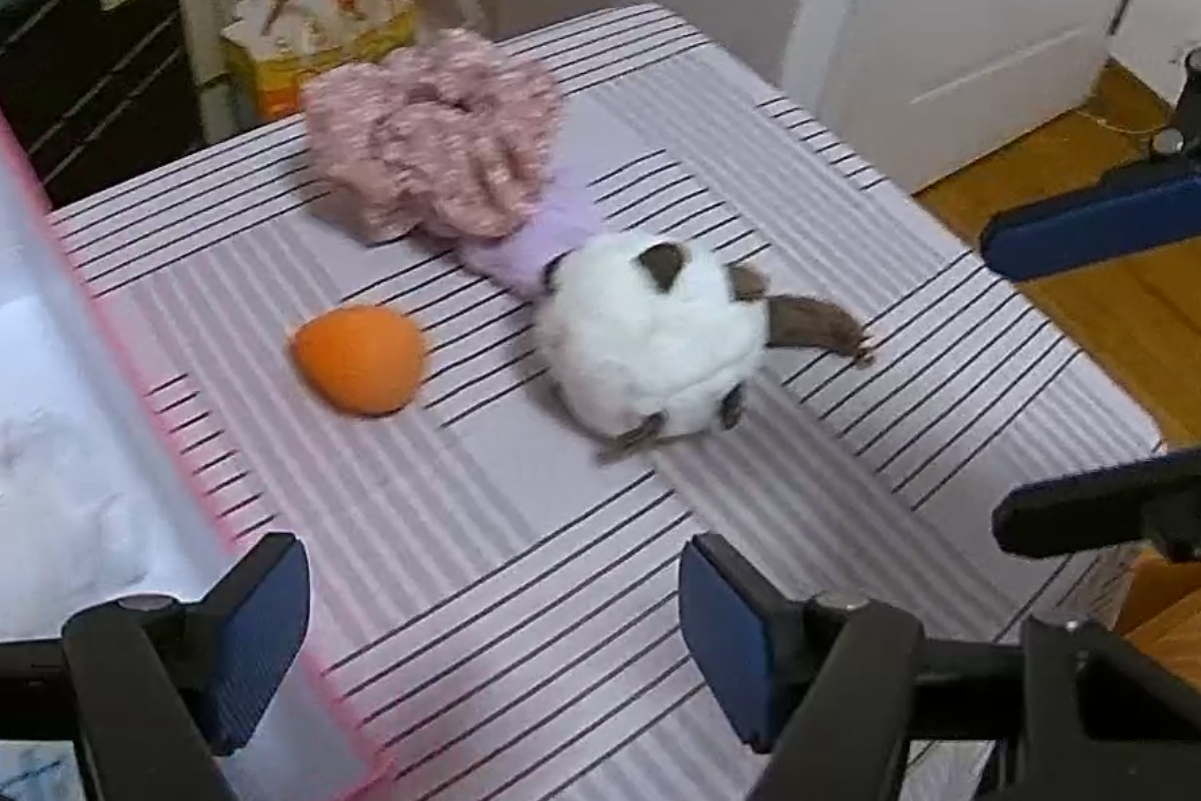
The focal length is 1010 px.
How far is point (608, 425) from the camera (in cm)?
35.6
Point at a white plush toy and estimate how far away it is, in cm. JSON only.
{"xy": [654, 336], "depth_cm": 33.6}
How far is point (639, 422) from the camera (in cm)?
34.9
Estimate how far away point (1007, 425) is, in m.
0.39
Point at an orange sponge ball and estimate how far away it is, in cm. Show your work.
Pixel: (355, 358)
Endpoints: (309, 388), (423, 331)
Span in the image = √((423 − 309)² + (388 − 331)²) = 127 px
Real span ≈ 4.7 cm
Depth = focal length × real span ÷ span in the image = 1010 × 4.7 ÷ 127 = 37.4 cm
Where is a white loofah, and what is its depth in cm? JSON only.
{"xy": [66, 500], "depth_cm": 29.6}
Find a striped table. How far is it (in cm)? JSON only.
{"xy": [500, 541], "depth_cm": 34.8}
